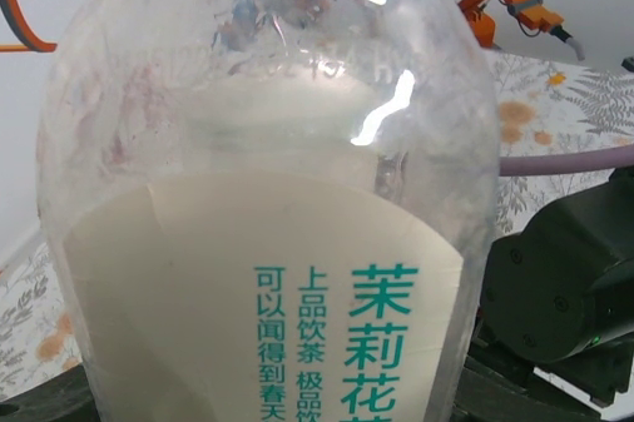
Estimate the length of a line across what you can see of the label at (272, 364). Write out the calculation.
Physical size ≈ 5.3 cm
Edges: (87, 364), (436, 364)
Size in the image = 436 - 87 = 349 px
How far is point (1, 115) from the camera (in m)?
0.579
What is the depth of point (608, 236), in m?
0.182
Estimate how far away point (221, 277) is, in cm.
6.3
